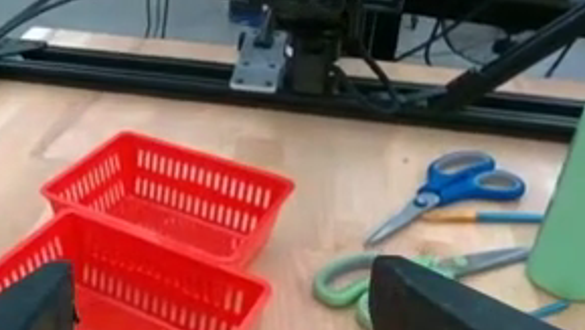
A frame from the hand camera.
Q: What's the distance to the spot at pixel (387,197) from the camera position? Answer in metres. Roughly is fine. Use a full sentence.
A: From the viewpoint of this photo, the spot at pixel (387,197) is 0.60 m away.
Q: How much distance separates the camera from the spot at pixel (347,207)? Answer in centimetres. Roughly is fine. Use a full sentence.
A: From the lens, the spot at pixel (347,207) is about 58 cm away.
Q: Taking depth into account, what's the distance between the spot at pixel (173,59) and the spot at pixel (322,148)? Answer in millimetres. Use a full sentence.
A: Going straight from the spot at pixel (173,59) to the spot at pixel (322,148) covers 230 mm.
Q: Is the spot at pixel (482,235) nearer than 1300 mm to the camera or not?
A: yes
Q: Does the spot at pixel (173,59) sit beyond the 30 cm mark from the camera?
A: yes
